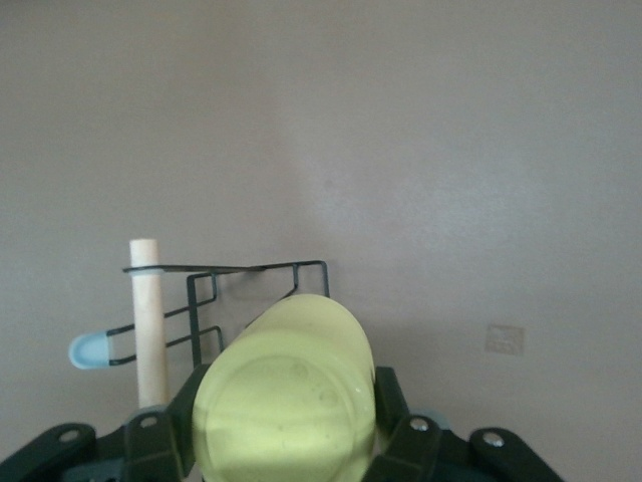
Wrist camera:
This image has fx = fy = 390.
Euclidean the surface at [44, 279]–the yellow cup near [285, 393] = 391 mm
the holder near [252, 285] camera depth = 360 mm
range the surface at [304, 69] to the holder near [252, 285] = 210 mm
lens-to-surface at [145, 277] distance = 184 mm
distance from the surface at [276, 61] to the surface at [550, 222] = 287 mm
the surface at [578, 417] depth (from camera) = 307 mm
the yellow cup near [285, 393] distance to camera = 117 mm
camera-to-surface at [276, 61] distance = 373 mm
